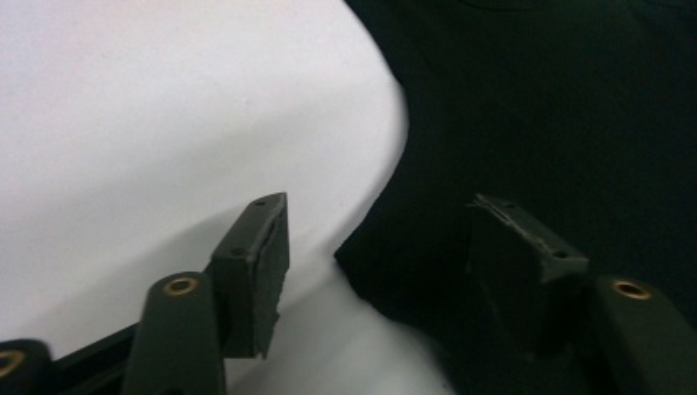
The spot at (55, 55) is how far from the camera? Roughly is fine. 13 centimeters
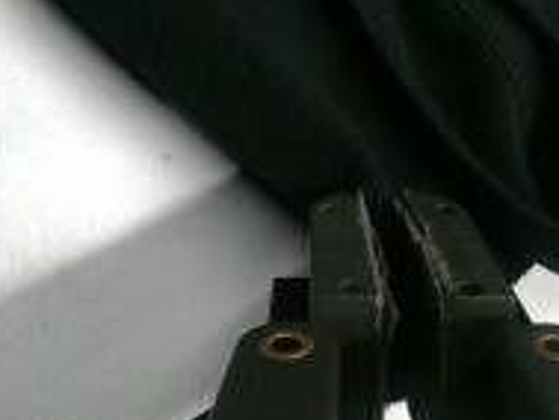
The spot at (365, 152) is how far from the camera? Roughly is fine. 11 centimeters
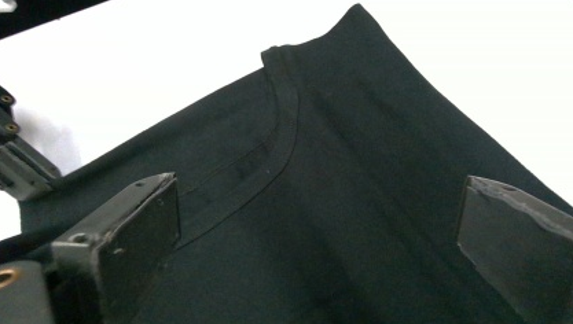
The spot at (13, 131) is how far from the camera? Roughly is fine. 20 centimeters
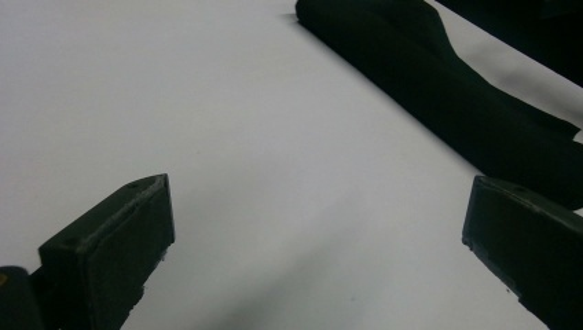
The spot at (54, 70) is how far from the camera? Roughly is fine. 20 centimeters
